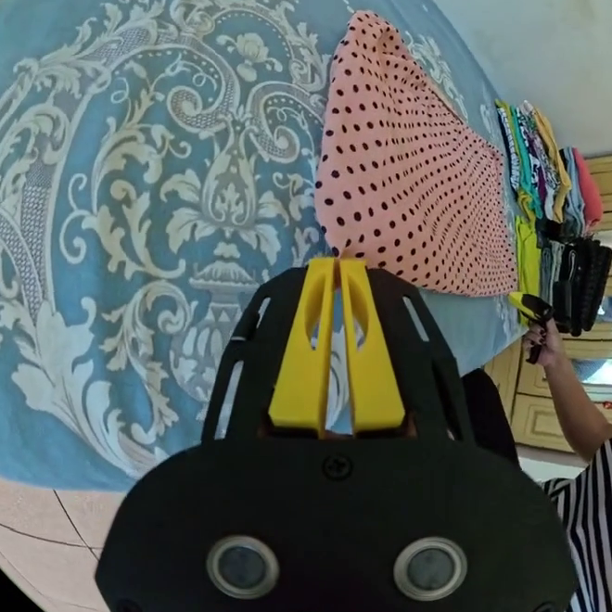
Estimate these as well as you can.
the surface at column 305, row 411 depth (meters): 0.07
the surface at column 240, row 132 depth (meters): 0.15
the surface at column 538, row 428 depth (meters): 1.15
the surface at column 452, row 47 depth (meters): 0.37
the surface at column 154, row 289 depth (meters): 0.13
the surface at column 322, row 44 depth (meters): 0.18
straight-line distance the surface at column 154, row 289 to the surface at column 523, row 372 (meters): 1.78
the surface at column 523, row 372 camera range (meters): 1.19
